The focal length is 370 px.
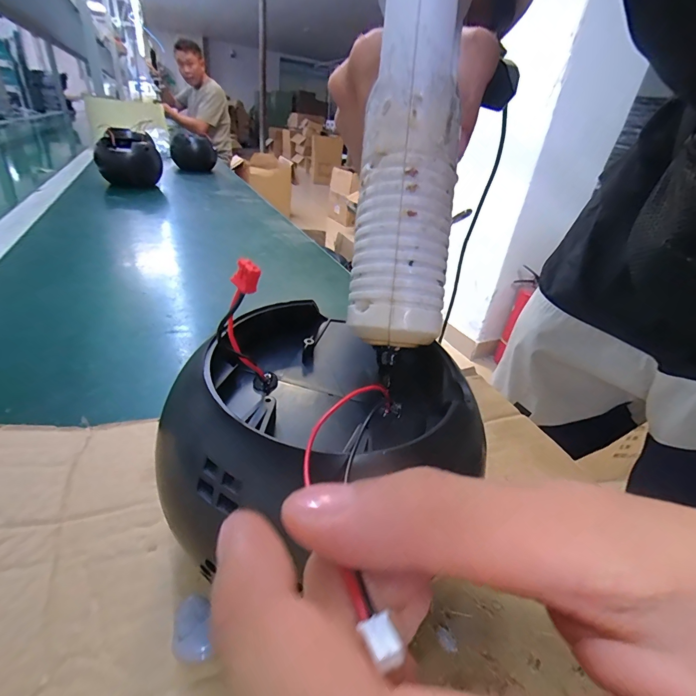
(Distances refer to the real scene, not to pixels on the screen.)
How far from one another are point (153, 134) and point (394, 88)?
1.494 metres

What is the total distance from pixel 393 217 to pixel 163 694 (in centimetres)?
18.1

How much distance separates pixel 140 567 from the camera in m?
0.158

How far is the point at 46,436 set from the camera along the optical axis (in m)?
0.201

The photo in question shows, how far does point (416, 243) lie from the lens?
0.442 feet

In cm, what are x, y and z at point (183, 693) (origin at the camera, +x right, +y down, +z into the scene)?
(-5.5, 11.6, 12.5)

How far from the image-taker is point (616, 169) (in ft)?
1.248

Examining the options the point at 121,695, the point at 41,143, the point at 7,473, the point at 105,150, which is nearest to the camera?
the point at 121,695

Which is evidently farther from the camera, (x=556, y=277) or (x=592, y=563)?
(x=556, y=277)

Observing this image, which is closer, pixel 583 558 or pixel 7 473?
pixel 583 558

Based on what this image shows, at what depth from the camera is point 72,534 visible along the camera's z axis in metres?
0.164

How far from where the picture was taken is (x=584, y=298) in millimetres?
363

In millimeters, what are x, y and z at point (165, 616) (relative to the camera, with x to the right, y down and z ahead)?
(-71, 104, 144)

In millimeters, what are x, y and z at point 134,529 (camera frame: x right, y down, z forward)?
(-98, 83, 170)

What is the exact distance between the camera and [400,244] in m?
0.135

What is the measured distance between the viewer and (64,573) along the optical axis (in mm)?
151

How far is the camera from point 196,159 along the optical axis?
107.5 centimetres

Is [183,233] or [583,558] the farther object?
[183,233]

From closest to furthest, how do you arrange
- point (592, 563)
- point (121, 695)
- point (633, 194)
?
point (592, 563) < point (121, 695) < point (633, 194)

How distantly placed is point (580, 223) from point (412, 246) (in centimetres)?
37.1

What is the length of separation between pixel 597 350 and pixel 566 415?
80mm

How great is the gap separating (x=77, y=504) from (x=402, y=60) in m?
0.234

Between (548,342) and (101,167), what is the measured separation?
3.024 ft
